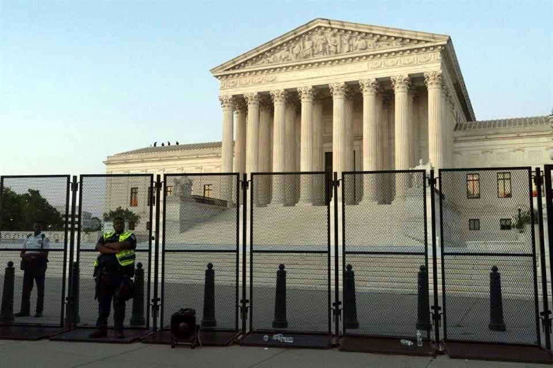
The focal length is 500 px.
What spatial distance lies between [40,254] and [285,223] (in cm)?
627

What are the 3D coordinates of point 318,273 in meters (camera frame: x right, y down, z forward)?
(1.47, 3.14, 17.27)

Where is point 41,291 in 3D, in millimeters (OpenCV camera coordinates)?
(-5769, 2648, 12164)

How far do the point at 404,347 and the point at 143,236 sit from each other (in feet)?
27.0

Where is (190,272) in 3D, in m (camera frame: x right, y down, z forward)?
(-3.59, 3.68, 20.67)

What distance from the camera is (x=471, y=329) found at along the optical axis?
11.1 metres

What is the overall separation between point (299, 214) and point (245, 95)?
42.1m

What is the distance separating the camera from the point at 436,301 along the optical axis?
9.48 m

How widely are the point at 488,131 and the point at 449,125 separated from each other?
15.6 feet

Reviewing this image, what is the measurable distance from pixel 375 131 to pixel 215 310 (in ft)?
122

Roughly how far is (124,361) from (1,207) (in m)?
5.84

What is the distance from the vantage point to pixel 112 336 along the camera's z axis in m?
10.0

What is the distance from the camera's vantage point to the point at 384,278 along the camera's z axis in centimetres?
1722

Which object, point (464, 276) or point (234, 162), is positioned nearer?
point (464, 276)

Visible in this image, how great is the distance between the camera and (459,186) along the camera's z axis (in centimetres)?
1113

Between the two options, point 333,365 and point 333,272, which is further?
point 333,272

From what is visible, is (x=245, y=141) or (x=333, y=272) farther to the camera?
(x=245, y=141)

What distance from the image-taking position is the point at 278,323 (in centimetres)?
1075

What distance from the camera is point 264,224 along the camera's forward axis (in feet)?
44.8

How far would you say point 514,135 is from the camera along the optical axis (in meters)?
50.7

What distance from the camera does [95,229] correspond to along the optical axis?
11344 millimetres

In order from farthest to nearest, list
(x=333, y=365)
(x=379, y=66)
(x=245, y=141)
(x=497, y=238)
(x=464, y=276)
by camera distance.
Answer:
(x=245, y=141)
(x=379, y=66)
(x=464, y=276)
(x=497, y=238)
(x=333, y=365)

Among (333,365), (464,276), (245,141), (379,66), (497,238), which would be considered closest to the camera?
(333,365)
